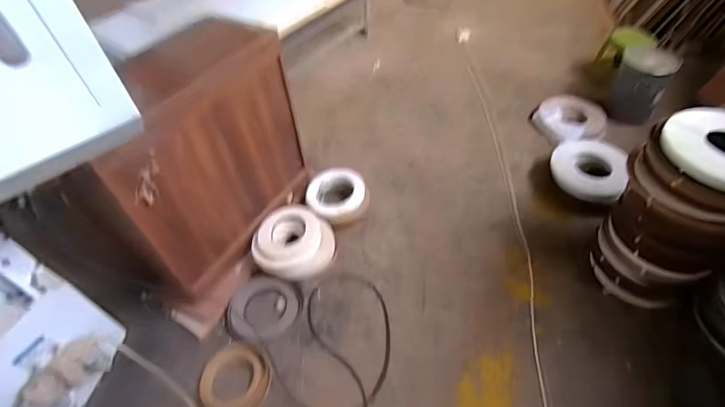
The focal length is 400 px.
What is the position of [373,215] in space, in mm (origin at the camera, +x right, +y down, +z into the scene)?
(57, 58, 1974)

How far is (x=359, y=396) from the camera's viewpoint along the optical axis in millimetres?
1456

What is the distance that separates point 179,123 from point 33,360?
0.781m

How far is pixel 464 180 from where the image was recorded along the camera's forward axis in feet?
6.917

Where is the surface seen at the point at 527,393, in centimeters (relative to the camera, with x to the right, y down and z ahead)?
(59.6, 68.0, 142.7)

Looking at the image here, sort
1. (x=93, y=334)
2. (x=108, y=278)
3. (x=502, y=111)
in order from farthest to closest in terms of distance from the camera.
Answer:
(x=502, y=111), (x=108, y=278), (x=93, y=334)

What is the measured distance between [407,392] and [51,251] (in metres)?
1.215

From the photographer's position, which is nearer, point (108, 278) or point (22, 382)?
point (22, 382)

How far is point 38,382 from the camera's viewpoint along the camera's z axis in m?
1.215

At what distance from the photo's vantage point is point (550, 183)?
2.069 metres

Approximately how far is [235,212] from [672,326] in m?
1.786

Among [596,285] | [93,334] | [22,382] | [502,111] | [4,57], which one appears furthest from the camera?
[502,111]

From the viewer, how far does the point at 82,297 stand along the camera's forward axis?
1275 millimetres

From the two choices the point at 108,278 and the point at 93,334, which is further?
the point at 108,278

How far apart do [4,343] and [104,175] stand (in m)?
0.503

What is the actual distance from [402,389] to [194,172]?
1.074 metres

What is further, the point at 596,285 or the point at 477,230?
the point at 477,230

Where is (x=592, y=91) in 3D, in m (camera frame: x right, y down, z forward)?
(1.467, -0.717, 2.432)

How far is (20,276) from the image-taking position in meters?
1.180

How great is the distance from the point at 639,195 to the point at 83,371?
194.1cm

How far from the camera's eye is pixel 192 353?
64.25 inches

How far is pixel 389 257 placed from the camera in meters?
1.827

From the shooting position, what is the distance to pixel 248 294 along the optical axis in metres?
1.737
